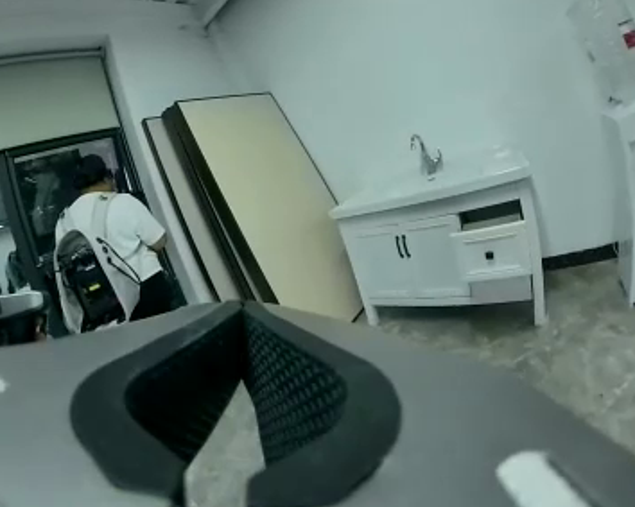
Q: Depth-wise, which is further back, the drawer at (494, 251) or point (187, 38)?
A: Point (187, 38).
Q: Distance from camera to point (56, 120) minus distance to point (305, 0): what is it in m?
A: -0.27 meters.
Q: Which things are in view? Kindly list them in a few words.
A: Person, leaning panels, sink vanity, faucet, grey and black structure
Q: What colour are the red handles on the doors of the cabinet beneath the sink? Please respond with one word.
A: Black
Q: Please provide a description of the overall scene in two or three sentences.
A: The photo shows a tilted view of an indoor room with pale walls and a grey, marbled floor. A vanity with a sink stands near the wall, and large flat panels lean to its left. A person stands farther to the left, facing away from the camera, while a grey and black structure fills the foreground.
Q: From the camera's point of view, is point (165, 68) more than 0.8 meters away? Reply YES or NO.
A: YES.
